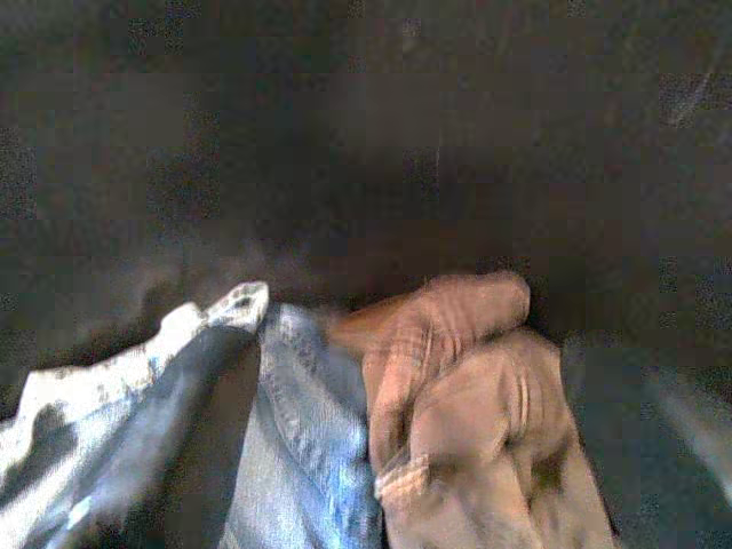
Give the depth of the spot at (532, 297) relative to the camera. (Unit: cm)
18.7 centimeters.
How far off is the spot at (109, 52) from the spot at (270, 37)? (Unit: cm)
4.1 centimeters.
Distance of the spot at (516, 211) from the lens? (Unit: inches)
6.3 inches.
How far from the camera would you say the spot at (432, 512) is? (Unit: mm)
143 millimeters.
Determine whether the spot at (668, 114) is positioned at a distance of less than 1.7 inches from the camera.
No.
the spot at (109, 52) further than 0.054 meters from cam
Yes.
